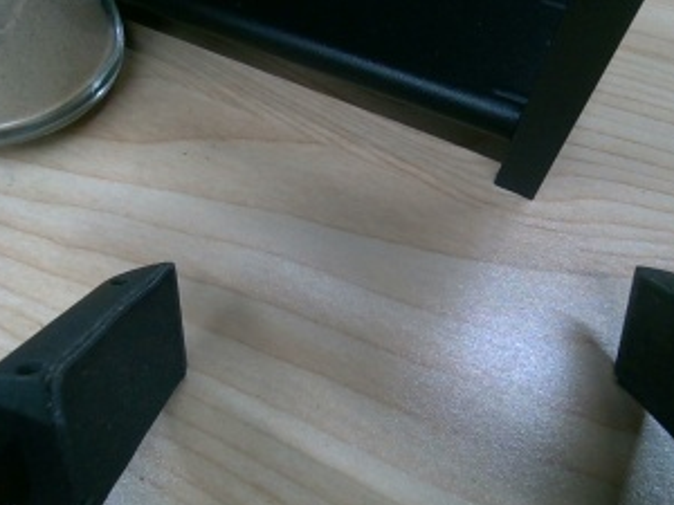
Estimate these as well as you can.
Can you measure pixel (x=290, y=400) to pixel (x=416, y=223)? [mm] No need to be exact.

60 millimetres.

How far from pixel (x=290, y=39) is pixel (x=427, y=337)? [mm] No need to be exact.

101 millimetres.

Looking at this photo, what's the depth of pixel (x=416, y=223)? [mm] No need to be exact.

141 millimetres.

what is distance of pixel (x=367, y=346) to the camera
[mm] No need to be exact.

124 millimetres.

